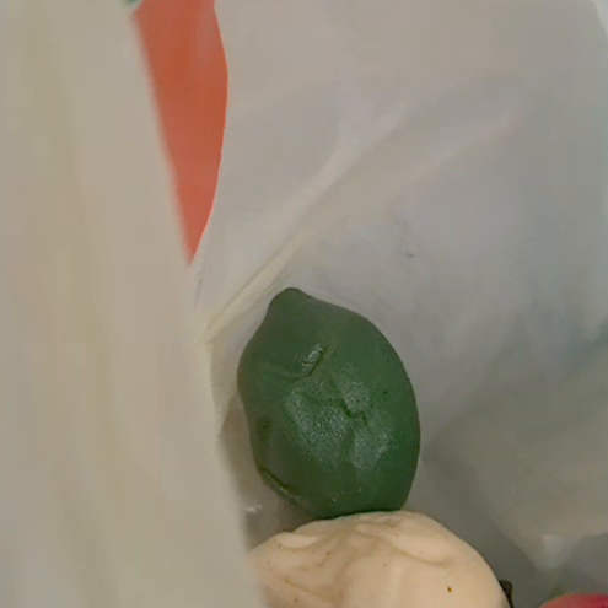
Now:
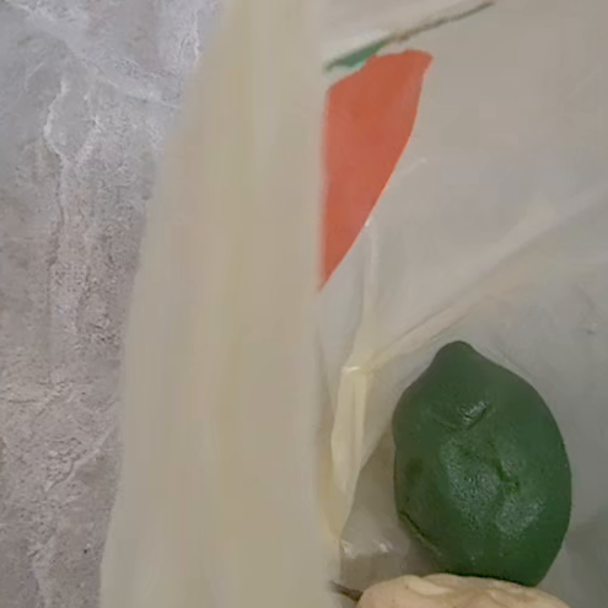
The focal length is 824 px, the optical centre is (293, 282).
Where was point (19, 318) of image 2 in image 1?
out of view
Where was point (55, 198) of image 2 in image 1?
out of view
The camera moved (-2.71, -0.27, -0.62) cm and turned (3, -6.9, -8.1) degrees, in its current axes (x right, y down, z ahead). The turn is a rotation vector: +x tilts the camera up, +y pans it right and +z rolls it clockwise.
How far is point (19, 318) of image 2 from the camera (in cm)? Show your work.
Match in image 1: out of view, so can't triangulate
Depth by eye ≈ 36.4 cm
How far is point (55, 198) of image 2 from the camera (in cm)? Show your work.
Match in image 1: out of view, so can't triangulate
Depth by eye ≈ 40.7 cm
